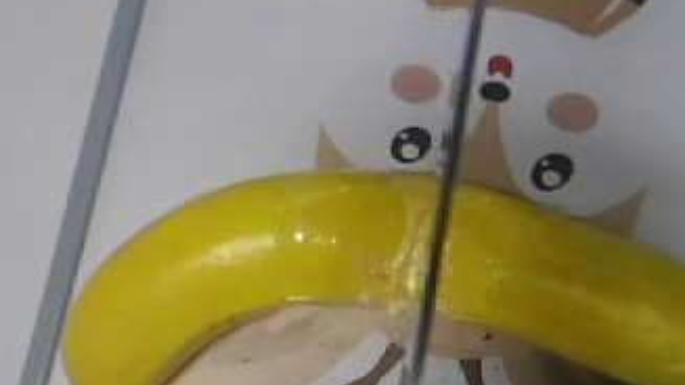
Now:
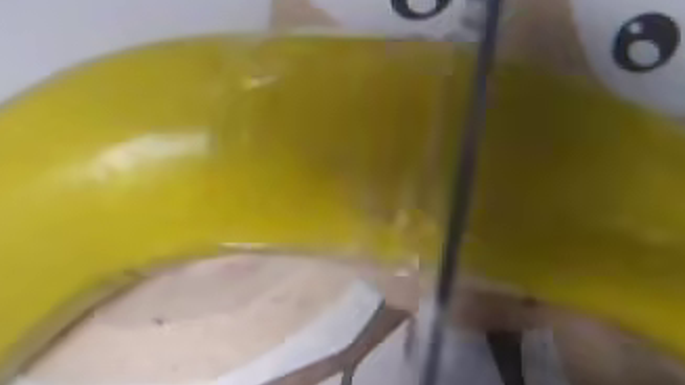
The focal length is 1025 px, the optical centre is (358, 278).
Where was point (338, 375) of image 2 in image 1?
out of view
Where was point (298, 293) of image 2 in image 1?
[336, 338]
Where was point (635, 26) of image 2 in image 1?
[545, 162]
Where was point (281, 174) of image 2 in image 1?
[322, 258]
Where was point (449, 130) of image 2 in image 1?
[421, 229]
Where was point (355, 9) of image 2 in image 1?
[368, 157]
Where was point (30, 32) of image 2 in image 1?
[164, 178]
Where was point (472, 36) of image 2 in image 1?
[442, 173]
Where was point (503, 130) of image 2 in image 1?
[453, 228]
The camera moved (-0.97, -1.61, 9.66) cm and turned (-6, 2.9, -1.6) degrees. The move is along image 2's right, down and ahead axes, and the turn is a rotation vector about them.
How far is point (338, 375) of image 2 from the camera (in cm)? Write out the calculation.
Match in image 1: out of view, so can't triangulate
Depth: about 17.9 cm
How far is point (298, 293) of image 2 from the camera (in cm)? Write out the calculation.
Match in image 1: (336, 338)
Lens distortion: small
Without the rotation = (336, 338) rotated by (6, -2.9, 1.6) degrees = (284, 229)
Parallax in y = 229 - 293 = -64 px
Pixels from centre = 229 - 278 = -49 px
Depth = (focal length * move down - pixels from centre * move ahead) / parallax = (1025 * (-1.61) - (-49) * 9.66) / (-64) = (-1650.25 - (-473.34)) / (-64) = -1176.91 / (-64) = 18.4 cm
